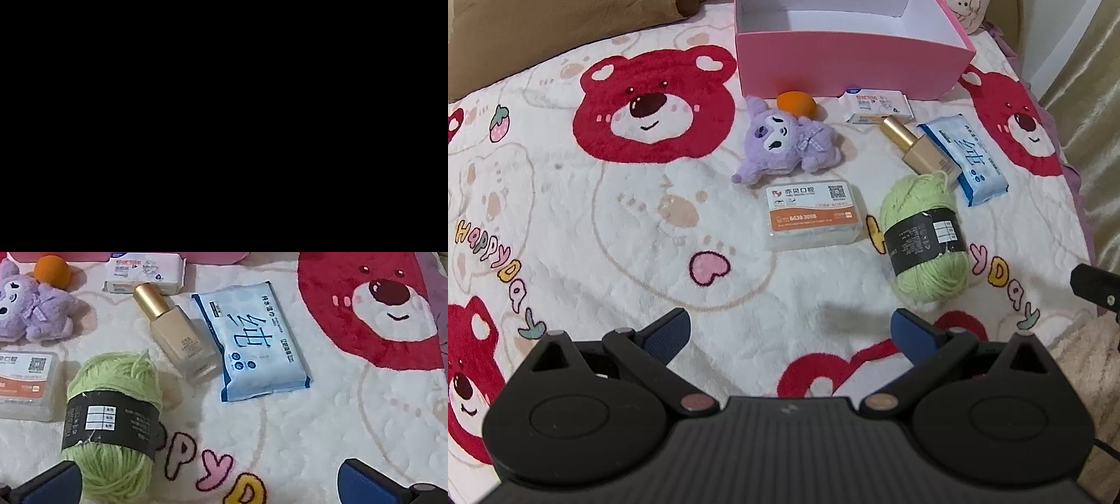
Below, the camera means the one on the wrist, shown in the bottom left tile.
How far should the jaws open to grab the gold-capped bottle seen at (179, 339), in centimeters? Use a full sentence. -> A grasp on the gold-capped bottle seen at (179, 339) requires a jaw opening of about 3.8 centimetres.
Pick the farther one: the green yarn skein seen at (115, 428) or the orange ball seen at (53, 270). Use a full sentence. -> Comparing how far the green yarn skein seen at (115, 428) and the orange ball seen at (53, 270) are from the camera, the farther is the orange ball.
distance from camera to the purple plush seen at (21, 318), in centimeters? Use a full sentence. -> The distance from the camera to the purple plush seen at (21, 318) comes out to 36.7 centimetres.
